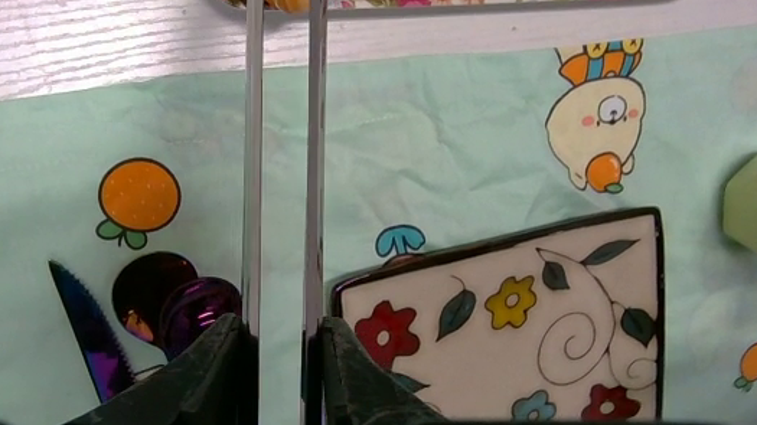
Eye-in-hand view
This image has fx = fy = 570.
Query: If the spoon at pixel (178, 304) must end up exactly halfway across the photo, which way does it travel, right or left?
Result: right
Query: Does the spoon at pixel (178, 304) come after or before the image centre in a left-to-right scan?
Result: before
